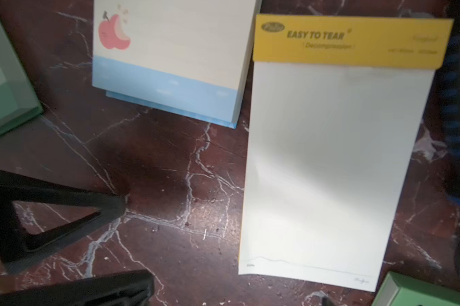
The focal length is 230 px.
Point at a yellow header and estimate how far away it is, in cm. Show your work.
Location: (375, 42)
Opposite edges: (254, 39), (446, 44)
Apparent size = √((446 − 254)² + (44 − 39)²) = 192 px
True size ≈ 9.8 cm
Depth = focal length × true size ÷ apparent size = 230 × 9.8 ÷ 192 = 11.7 cm
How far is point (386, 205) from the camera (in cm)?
14.9
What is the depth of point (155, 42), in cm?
13.8
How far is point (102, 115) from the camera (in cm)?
16.8
